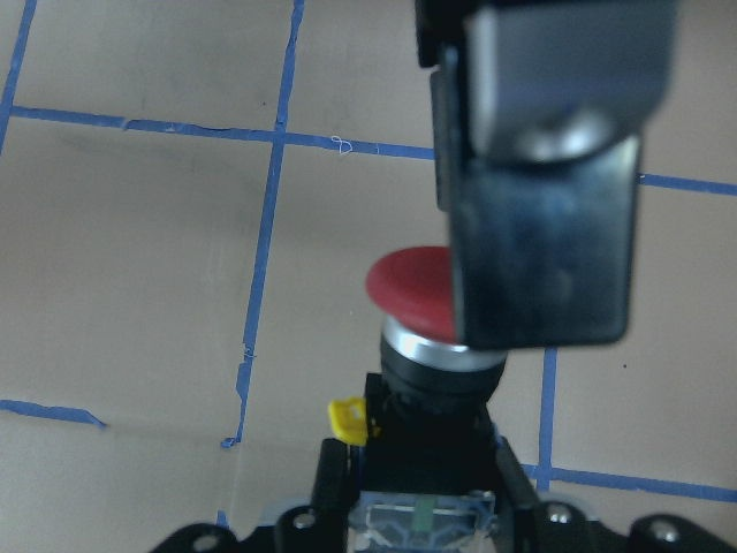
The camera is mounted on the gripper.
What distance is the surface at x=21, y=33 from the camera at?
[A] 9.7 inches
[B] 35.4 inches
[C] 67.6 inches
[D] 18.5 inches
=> D
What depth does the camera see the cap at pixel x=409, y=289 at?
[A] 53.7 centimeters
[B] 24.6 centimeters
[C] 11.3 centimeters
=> C
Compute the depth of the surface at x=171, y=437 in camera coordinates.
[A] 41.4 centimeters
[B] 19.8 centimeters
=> A
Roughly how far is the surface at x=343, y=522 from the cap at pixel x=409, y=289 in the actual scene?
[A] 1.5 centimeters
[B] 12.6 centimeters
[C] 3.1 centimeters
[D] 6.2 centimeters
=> D
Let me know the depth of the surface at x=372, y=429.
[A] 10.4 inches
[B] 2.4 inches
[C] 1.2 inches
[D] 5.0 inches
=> D
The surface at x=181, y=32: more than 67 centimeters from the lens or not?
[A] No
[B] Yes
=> A
